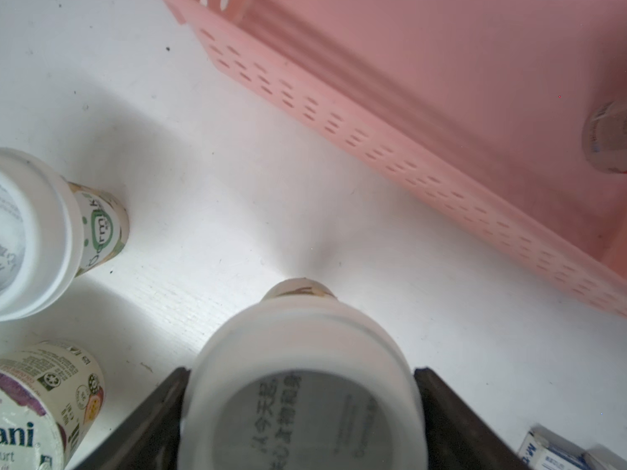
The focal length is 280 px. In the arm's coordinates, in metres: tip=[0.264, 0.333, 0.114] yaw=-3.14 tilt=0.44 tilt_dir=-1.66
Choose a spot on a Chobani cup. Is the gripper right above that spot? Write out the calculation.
Chobani cup: pixel (1, 415)
Spot straight below the gripper: (297, 384)
Gap right in the image: about -0.147 m
Gap up in the image: about -0.042 m
Image right, in the arm's axes = (cos(yaw), sin(yaw)) = (cos(-3.14), sin(-3.14)) = (-1.000, -0.002)
Image up, in the arm's axes = (-sin(yaw), cos(yaw)) = (0.002, -1.000)
Move = gap right * image right + gap up * image up = -0.147 * (-1.000, -0.002) + (-0.042) * (0.002, -1.000) = (0.147, 0.042) m
Target = tip + move = (0.264, 0.333) + (0.147, 0.042) = (0.411, 0.375) m
Length of the move = sqrt(0.147^2 + 0.042^2) = 0.153 m
Lined up (within 0.02 m)? 0.153 >= 0.02, so no
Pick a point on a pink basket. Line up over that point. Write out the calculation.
Pink basket: pixel (394, 60)
Spot straight below the gripper: (297, 384)
Gap right in the image: about 0.071 m
Gap up in the image: about 0.154 m
Image right, in the arm's axes = (cos(yaw), sin(yaw)) = (cos(-3.14), sin(-3.14)) = (-1.000, -0.002)
Image up, in the arm's axes = (-sin(yaw), cos(yaw)) = (0.002, -1.000)
Move = gap right * image right + gap up * image up = 0.071 * (-1.000, -0.002) + 0.154 * (0.002, -1.000) = (-0.071, -0.154) m
Target = tip + move = (0.264, 0.333) + (-0.071, -0.154) = (0.193, 0.179) m
Length of the move = sqrt((-0.071)^2 + (-0.154)^2) = 0.170 m
Lined up already (within 0.02 m)? 0.170 >= 0.02, so no
